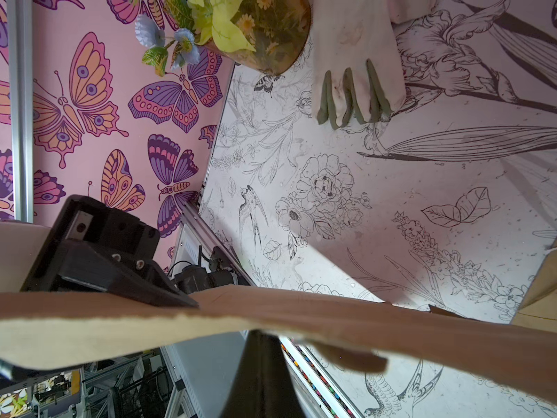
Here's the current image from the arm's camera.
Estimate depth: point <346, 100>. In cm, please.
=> 37.2
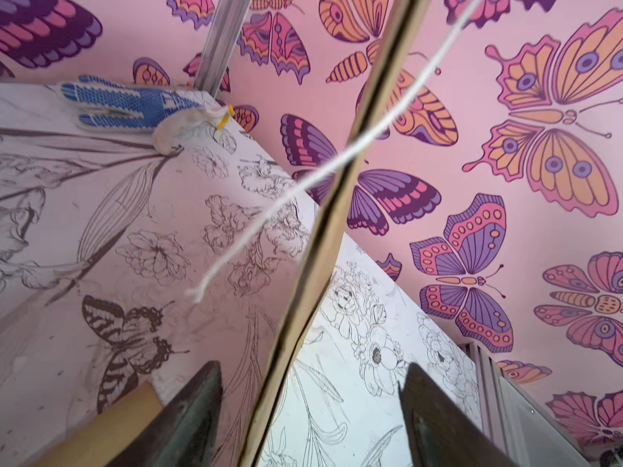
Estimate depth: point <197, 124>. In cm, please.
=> 41.4
